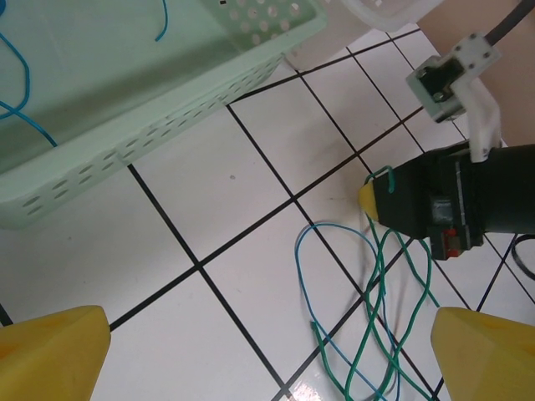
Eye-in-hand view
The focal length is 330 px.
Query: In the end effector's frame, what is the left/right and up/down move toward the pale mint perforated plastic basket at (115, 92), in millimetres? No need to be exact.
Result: 111 millimetres to the left and 38 millimetres up should do it.
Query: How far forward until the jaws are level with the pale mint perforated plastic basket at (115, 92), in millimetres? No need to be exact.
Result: Roughly 179 millimetres.
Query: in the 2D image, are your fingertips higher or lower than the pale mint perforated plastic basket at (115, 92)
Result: The fingertips are lower in the 2D image.
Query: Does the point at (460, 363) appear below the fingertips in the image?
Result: Yes.
